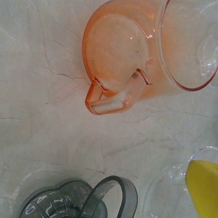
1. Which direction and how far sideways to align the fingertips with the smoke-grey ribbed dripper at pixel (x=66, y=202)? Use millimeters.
16 to the left
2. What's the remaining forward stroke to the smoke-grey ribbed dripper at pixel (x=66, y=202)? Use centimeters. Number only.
5.2
